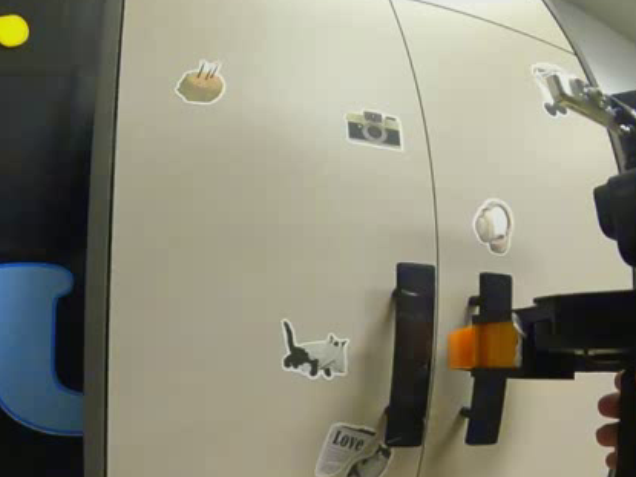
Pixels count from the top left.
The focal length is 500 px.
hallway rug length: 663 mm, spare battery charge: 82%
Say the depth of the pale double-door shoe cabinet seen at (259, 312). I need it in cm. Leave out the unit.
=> 34.5
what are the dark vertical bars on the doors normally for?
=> They're handles for pulling the doors open.
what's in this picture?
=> A pale cabinet with two doors, dark handles and several stickers, with a black gripper with an orange tip reaching in from the right.
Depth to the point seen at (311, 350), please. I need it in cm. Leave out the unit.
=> 35.0
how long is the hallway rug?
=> 663 mm
